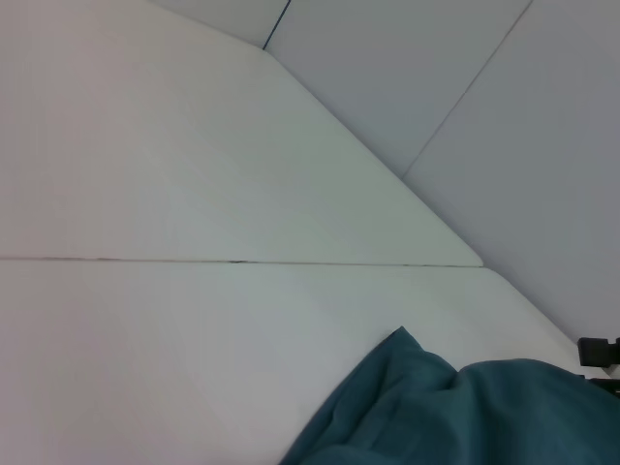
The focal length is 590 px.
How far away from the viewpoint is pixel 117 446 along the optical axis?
0.266 m

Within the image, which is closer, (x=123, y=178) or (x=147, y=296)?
(x=147, y=296)

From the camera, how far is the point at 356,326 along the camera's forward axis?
469 mm

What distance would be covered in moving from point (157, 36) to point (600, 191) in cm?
60.4

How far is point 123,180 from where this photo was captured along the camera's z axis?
453 mm

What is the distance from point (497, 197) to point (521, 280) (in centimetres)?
11.8

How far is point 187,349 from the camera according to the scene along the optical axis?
34.0 centimetres

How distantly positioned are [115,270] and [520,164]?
60.6cm

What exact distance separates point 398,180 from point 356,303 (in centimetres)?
43.2

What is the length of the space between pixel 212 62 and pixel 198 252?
1.625ft

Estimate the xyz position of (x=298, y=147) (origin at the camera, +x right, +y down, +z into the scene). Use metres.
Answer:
(-0.006, -0.114, 0.757)

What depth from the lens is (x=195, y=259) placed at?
0.420m

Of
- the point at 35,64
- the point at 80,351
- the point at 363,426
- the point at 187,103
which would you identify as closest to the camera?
the point at 80,351

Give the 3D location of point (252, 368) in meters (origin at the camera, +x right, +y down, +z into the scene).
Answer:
(-0.031, 0.080, 0.358)

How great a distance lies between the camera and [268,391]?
1.145ft

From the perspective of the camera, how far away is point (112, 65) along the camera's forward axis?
629 mm

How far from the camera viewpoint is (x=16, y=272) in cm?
31.7

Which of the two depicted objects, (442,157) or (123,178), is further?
(442,157)

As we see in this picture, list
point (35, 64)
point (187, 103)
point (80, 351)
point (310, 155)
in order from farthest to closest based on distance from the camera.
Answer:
point (310, 155) > point (187, 103) > point (35, 64) > point (80, 351)

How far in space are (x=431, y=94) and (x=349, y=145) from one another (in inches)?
5.62

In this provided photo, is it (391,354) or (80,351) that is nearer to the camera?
(80,351)

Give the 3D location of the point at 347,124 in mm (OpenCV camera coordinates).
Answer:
(72, -186, 984)

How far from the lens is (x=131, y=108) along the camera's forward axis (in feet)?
1.861
